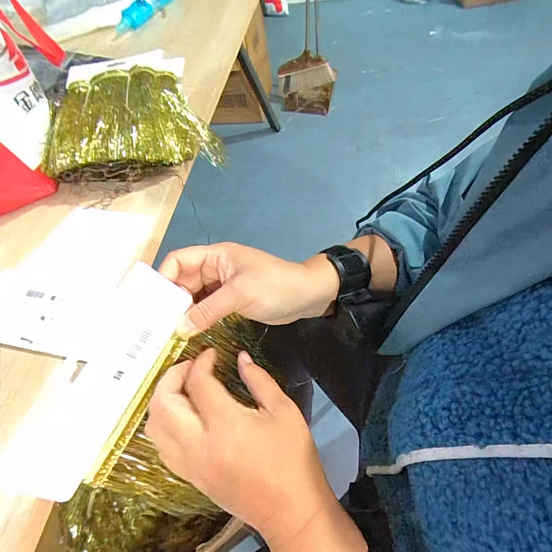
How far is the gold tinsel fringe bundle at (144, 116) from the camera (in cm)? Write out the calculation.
Edge pixels: (42, 164), (224, 147)
True span ≈ 29.3 cm
Span in the image = sqrt((224 - 42)^2 + (164 - 147)^2) = 183 px
Focal length ≈ 340 px
Distance from the camera = focal length * true span / span in the image = 340 * 29.3 / 183 = 54.4 cm
